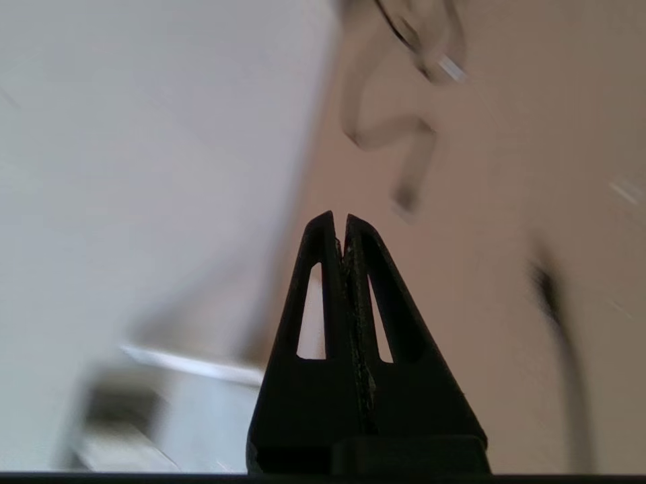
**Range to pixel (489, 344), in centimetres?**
32.0 centimetres

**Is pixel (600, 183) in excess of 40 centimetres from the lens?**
Nope

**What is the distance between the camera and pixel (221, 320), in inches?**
20.6 inches

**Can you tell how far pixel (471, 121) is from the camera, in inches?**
14.9 inches

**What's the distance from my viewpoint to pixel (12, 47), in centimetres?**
38.9 centimetres

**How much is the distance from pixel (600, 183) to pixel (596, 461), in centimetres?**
17.3 centimetres

